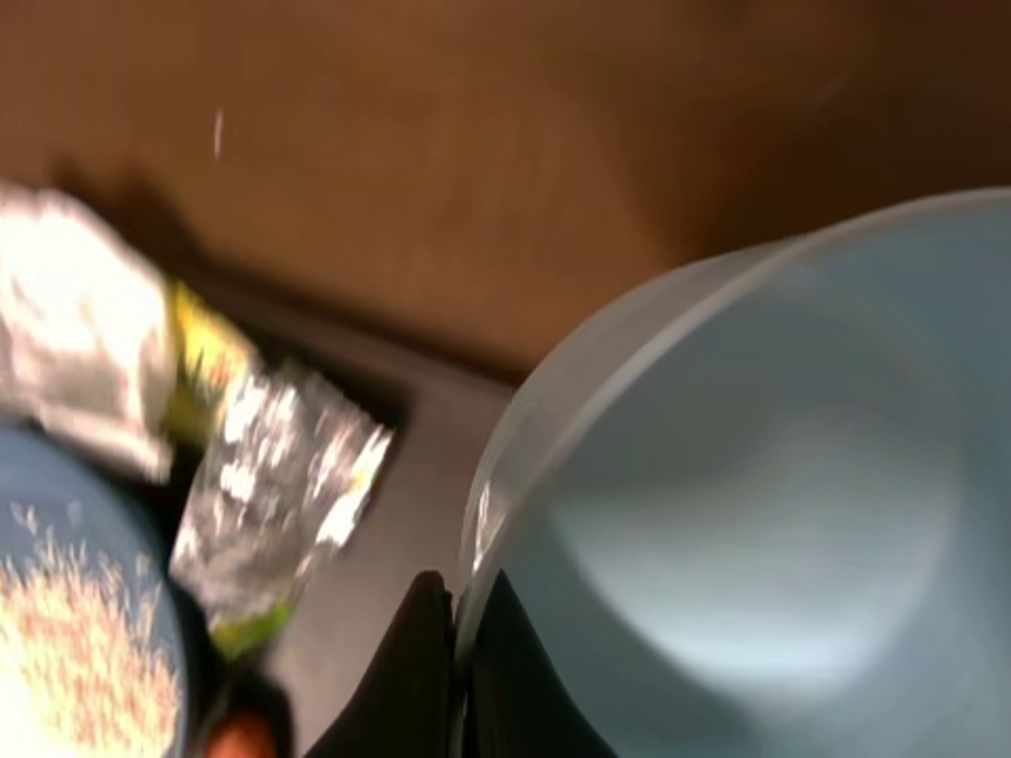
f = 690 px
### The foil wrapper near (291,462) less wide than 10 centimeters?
yes

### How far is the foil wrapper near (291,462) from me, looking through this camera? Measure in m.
0.262 meters

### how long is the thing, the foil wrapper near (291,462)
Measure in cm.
9.9 centimeters

